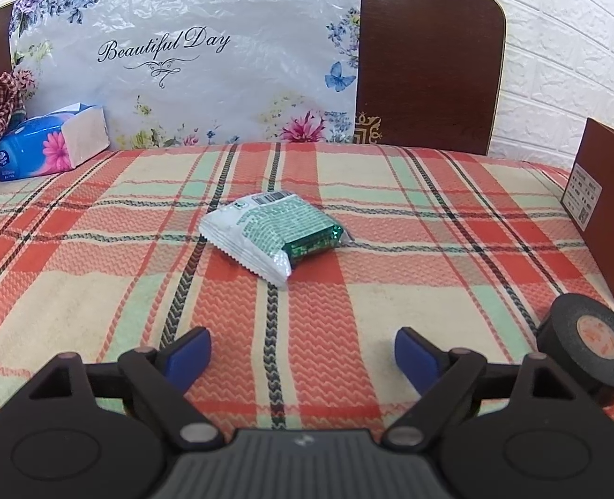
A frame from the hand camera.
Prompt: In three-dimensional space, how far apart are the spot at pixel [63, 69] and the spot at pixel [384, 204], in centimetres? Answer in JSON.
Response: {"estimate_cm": 43}

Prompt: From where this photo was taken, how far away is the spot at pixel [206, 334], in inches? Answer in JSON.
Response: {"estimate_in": 5}

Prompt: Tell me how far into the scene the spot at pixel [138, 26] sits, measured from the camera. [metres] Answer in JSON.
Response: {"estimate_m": 0.32}

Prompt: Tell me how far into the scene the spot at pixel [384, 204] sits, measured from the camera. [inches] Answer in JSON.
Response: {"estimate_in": 11}

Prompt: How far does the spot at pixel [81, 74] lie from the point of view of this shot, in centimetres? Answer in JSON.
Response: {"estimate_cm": 34}

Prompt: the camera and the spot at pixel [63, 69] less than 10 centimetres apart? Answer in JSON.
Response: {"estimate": false}

